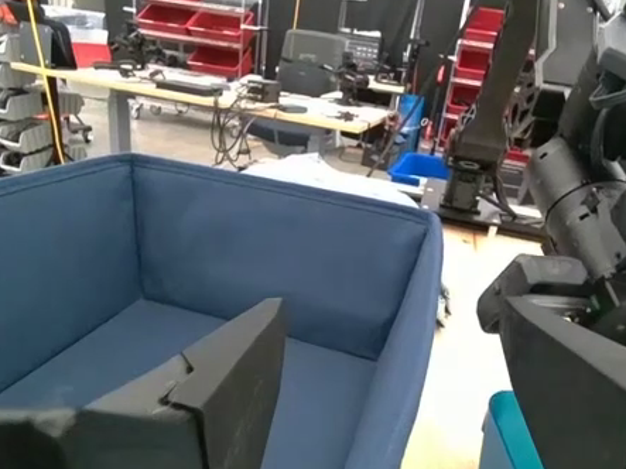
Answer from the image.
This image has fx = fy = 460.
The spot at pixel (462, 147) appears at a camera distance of 26.0 inches.
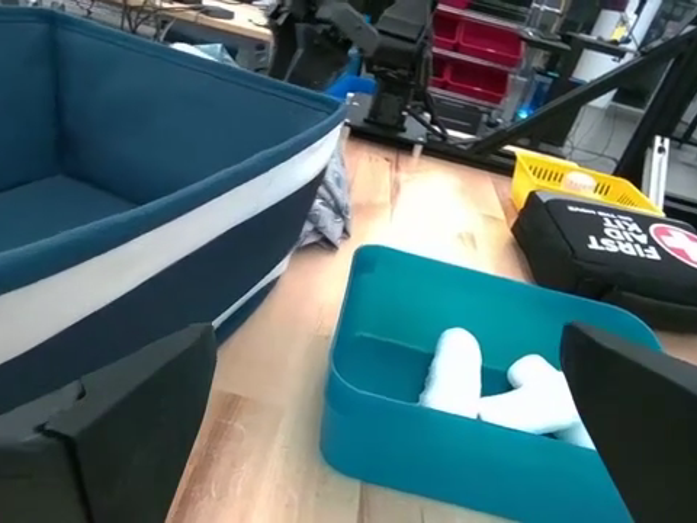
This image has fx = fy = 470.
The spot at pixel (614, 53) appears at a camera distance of 122.9 inches.
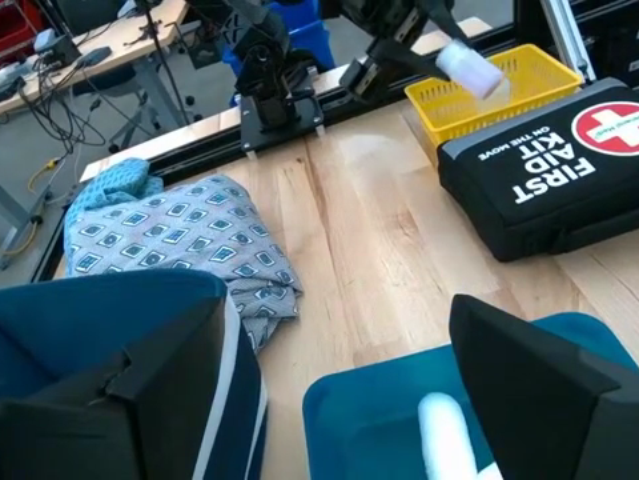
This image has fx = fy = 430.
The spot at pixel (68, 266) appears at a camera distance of 15.6 inches.
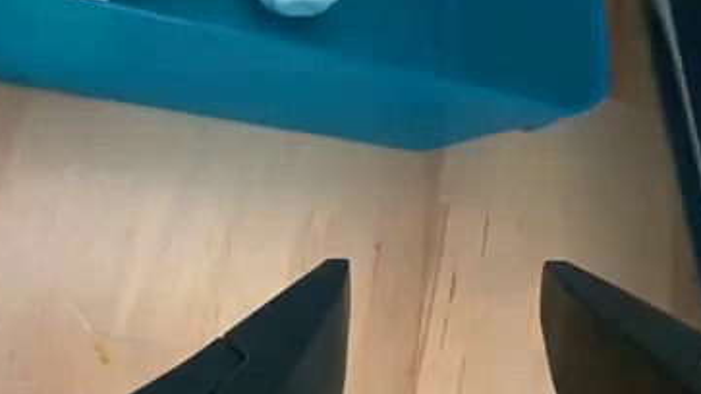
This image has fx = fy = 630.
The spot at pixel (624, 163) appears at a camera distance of 9.9 inches.
